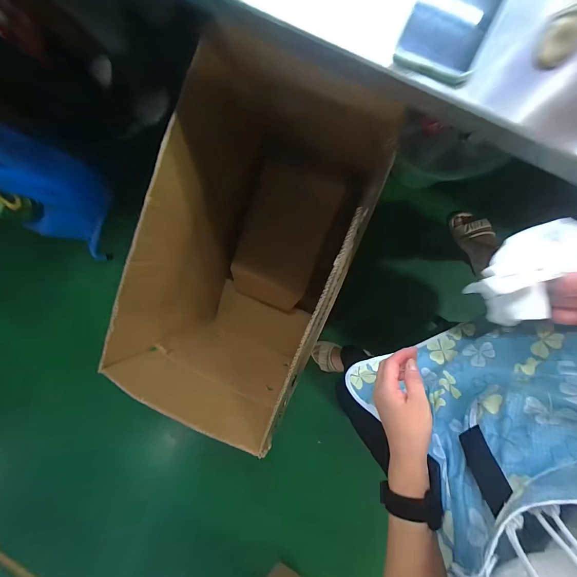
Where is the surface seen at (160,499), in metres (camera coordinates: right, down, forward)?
(-0.658, 1.089, 1.509)

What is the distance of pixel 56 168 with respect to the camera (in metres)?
0.879

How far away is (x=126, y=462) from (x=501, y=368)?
142.9 centimetres

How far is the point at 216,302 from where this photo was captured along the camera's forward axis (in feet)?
3.177

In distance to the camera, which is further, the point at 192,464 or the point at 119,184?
the point at 192,464

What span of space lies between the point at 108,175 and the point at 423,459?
1431 millimetres

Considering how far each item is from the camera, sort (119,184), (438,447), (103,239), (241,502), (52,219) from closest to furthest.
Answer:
1. (438,447)
2. (52,219)
3. (103,239)
4. (119,184)
5. (241,502)

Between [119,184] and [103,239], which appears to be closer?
[103,239]

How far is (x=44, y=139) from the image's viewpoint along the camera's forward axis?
1000 millimetres

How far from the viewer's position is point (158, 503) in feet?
4.915

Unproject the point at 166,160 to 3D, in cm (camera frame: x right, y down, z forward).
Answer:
(-20.8, -21.7, 49.8)

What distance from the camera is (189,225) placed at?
683 mm

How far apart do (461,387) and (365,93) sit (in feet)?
1.758

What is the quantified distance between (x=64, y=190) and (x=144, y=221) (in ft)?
1.963

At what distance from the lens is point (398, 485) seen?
320mm

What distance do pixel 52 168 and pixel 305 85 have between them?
0.803 metres

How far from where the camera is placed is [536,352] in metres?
0.477

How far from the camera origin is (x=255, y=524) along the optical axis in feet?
6.154

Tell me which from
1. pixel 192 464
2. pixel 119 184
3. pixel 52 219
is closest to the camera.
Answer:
pixel 52 219

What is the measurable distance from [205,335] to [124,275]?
1.459 ft

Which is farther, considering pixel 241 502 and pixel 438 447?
pixel 241 502

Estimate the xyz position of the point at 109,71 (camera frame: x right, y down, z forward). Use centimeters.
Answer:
(-57.2, -69.2, 93.4)

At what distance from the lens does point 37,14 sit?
75.0 cm
